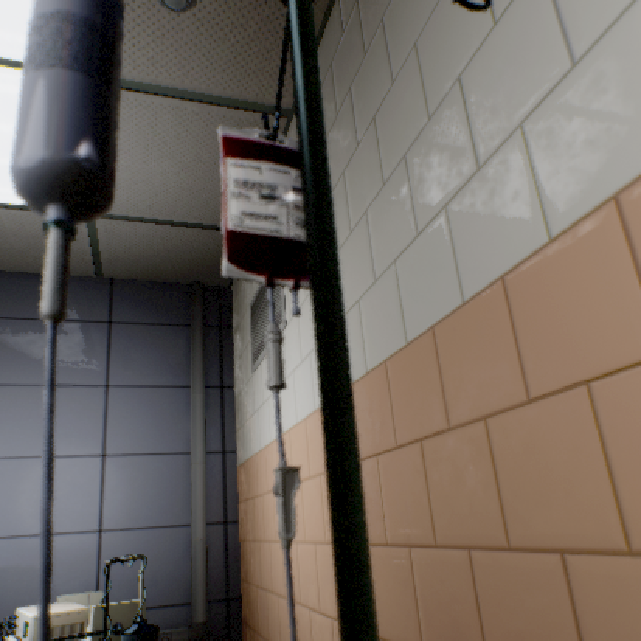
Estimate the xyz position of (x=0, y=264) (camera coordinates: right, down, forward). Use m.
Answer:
(-2.25, -0.38, 3.40)

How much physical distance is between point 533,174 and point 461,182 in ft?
0.72

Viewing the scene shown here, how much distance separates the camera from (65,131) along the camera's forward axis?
26 centimetres

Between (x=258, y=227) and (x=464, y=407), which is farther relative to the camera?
(x=464, y=407)

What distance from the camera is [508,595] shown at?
90 centimetres

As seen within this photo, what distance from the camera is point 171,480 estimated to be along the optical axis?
3.27 m

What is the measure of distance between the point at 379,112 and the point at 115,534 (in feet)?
9.50

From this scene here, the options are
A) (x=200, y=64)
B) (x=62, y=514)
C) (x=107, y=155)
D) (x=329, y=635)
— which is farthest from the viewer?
(x=62, y=514)

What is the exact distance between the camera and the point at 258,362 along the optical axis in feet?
9.69

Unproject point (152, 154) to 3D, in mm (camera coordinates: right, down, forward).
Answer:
(-875, -844, 2613)

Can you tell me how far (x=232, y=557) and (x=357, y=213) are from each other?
2.58 meters

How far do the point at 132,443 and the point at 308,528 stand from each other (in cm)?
182

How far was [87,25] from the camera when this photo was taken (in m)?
0.29

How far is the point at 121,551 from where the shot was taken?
299 centimetres

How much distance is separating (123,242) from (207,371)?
1079mm

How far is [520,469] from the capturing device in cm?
90

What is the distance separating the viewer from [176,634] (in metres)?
2.87

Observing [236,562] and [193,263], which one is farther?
[193,263]

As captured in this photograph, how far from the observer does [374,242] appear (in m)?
1.55

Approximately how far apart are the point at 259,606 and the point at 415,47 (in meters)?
2.70

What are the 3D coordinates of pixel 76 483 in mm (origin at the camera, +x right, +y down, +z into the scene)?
(-1601, 1076, 3068)

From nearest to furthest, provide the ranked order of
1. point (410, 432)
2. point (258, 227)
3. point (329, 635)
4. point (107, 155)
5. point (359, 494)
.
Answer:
1. point (359, 494)
2. point (107, 155)
3. point (258, 227)
4. point (410, 432)
5. point (329, 635)
